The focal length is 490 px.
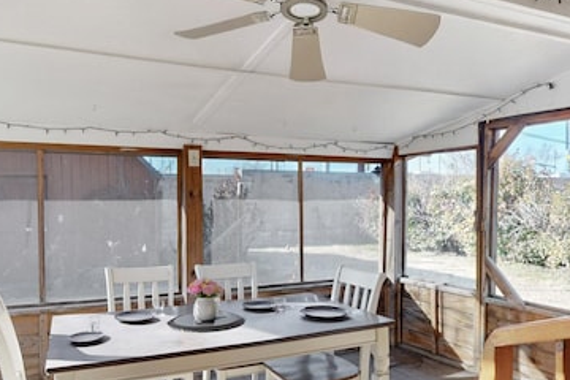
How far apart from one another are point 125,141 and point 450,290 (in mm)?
3170

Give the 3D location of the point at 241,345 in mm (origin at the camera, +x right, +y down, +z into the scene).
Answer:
(-207, 741, 2288)

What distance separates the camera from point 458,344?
441cm

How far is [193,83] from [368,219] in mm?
2620

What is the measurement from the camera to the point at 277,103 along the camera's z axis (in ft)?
12.5

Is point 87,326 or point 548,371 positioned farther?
point 548,371

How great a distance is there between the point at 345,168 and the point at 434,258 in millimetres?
1259

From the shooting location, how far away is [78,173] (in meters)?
3.92

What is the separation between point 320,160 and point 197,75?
6.59 feet

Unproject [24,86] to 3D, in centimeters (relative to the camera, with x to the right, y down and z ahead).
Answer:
(-163, -64, 309)

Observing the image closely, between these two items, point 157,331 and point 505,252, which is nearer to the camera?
point 157,331

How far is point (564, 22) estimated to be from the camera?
2.50 m

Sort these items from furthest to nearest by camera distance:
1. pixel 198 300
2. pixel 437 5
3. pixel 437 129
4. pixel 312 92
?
1. pixel 437 129
2. pixel 312 92
3. pixel 198 300
4. pixel 437 5

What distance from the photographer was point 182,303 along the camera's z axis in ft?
13.4

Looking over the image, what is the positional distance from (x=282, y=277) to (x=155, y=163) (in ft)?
5.33

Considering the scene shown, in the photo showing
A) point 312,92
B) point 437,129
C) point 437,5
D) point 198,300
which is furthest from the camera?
point 437,129

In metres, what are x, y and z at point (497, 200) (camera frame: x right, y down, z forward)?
(1.82, 0.09, 4.22)

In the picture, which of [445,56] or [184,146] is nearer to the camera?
[445,56]

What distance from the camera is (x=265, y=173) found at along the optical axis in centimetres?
470

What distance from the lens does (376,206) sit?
5235 millimetres

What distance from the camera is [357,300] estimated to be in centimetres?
338

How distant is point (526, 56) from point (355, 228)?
94.7 inches

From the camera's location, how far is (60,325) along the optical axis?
261 centimetres
